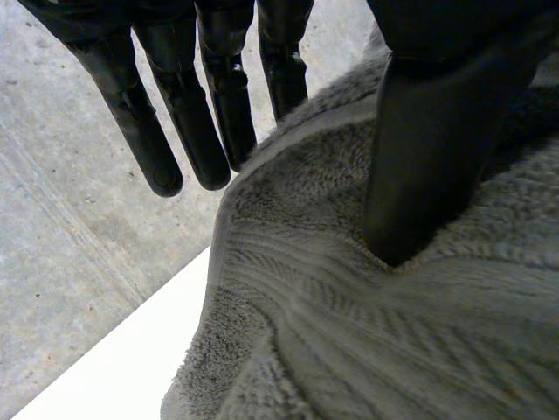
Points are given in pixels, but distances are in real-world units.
distance between point <97, 128> and point <51, 276> = 20.5 centimetres
depth to point <171, 284> = 44.7 centimetres
point <369, 21> range from camera = 102.9 centimetres
sensor-to-point <97, 128> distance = 47.0 centimetres
